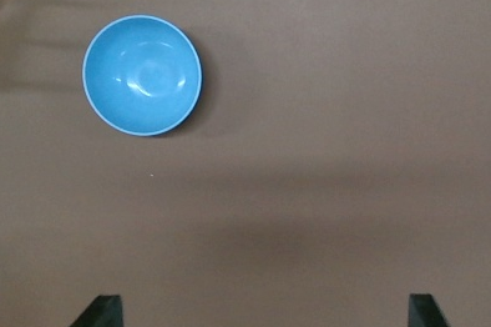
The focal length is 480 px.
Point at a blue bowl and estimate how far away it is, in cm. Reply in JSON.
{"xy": [142, 73], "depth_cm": 58.1}
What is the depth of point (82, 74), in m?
0.59
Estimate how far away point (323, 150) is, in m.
0.60
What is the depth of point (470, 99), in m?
0.59
